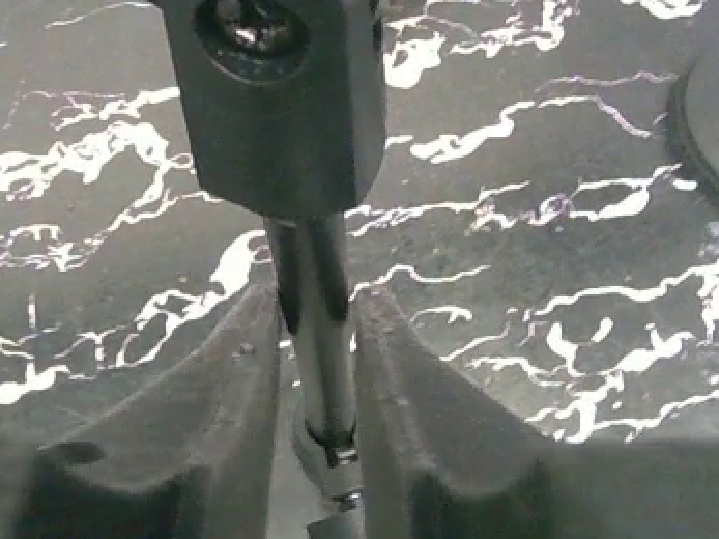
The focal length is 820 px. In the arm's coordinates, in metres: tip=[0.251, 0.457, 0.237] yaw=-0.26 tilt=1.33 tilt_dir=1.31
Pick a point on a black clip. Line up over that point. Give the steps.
Black clip: pixel (282, 86)
Going straight down, the gripper lands at: (316, 305)
Error right in the picture ≈ -0.003 m
Error up in the picture ≈ -0.001 m
Picture right, in the arm's axes = (cos(yaw), sin(yaw)) = (cos(-0.26), sin(-0.26)) = (0.966, -0.257)
Picture up, in the arm's axes = (-sin(yaw), cos(yaw)) = (0.257, 0.966)
Move = error right × picture right + error up × picture up = -0.003 × (0.966, -0.257) + (-0.001) × (0.257, 0.966) = (-0.003, 0.000) m
Goal = tip + move = (0.251, 0.457) + (-0.003, 0.000) = (0.248, 0.457) m
Length of the move = √((-0.003)² + 0.000²) = 0.003 m
Lined up to begin with (within 0.02 m)? 0.003 < 0.02, so yes
